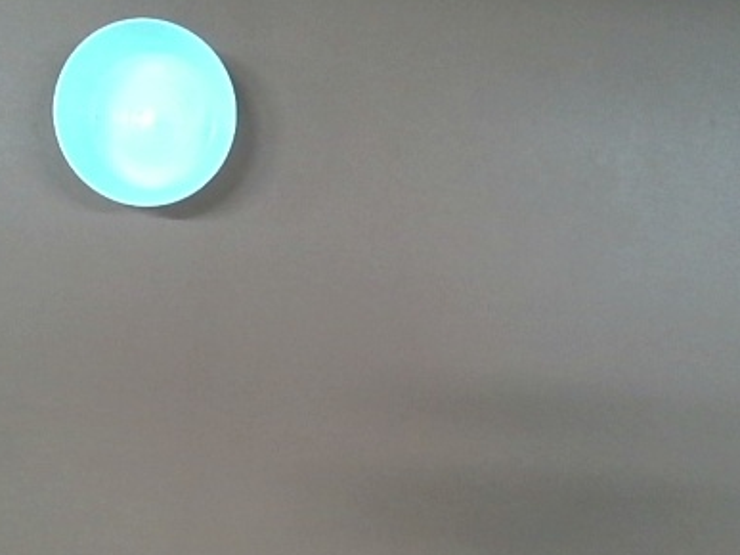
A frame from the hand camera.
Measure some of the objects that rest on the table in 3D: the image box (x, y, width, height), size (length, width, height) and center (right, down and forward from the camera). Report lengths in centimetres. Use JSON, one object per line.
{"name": "light blue bowl", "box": [54, 19, 183, 188], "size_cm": [11.9, 11.8, 3.1], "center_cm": [-15.2, -11.2, 50.3]}

